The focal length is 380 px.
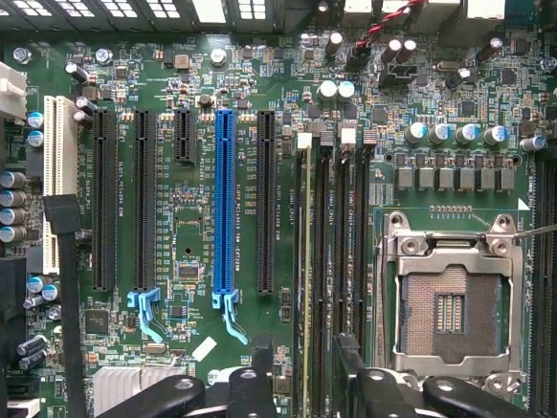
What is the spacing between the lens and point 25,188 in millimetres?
193

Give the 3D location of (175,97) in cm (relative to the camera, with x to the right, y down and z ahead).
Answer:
(-5.3, -5.8, 19.5)

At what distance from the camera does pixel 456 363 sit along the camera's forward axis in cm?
19.0

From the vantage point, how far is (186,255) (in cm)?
19.4

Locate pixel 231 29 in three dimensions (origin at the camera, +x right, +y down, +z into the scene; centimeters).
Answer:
(-2.4, -9.1, 19.3)

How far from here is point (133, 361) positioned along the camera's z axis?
0.19m

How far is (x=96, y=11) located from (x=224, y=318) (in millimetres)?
157

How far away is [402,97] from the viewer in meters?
0.20

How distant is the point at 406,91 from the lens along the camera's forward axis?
0.20 metres

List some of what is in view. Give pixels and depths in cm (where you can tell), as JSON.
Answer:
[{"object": "ram", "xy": [305, 274]}, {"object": "open CPU socket", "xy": [447, 306], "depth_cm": 19.2}, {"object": "motherboard", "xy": [194, 320], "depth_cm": 19.3}]

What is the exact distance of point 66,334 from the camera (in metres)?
0.18

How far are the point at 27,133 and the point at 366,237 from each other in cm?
18.3

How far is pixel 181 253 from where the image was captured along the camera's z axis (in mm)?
194

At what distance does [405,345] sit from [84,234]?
171 mm

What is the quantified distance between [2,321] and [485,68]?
0.27m
